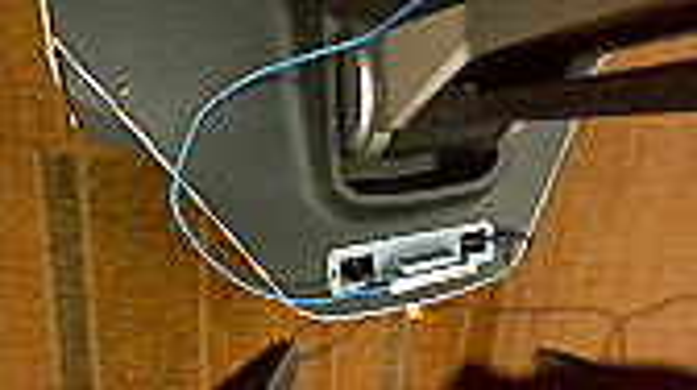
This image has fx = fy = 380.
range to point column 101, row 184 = 610 millimetres
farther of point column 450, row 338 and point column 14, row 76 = Point column 450, row 338
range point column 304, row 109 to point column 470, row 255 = 266 millimetres
